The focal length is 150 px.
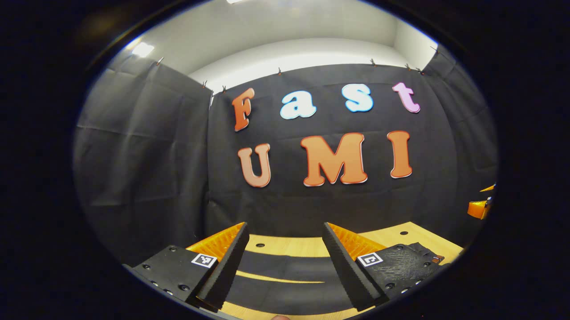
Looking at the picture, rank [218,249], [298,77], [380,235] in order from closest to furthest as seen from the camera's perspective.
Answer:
[218,249]
[380,235]
[298,77]

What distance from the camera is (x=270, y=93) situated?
970 mm

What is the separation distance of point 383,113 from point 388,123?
81 mm

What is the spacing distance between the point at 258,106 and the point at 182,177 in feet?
2.688

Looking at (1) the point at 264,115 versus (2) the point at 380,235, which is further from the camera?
(1) the point at 264,115

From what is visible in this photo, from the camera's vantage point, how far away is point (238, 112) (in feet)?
3.475

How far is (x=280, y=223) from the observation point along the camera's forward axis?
93.2cm

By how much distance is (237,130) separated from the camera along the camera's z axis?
3.461ft

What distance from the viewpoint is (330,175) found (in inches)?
32.41

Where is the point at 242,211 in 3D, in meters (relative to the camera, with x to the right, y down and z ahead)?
(-0.324, 0.414, 1.020)

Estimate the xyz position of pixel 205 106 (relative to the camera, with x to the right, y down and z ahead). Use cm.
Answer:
(-72.0, -61.0, 107.7)

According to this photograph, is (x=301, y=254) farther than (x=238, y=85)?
No

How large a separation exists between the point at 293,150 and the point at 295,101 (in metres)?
0.395

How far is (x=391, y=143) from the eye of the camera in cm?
69.8

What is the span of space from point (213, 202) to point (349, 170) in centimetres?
104.7

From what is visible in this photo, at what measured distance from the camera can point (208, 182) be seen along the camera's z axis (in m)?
1.053

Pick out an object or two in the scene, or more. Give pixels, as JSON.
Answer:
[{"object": "legs", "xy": [285, 267]}]

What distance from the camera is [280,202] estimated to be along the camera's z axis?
933mm
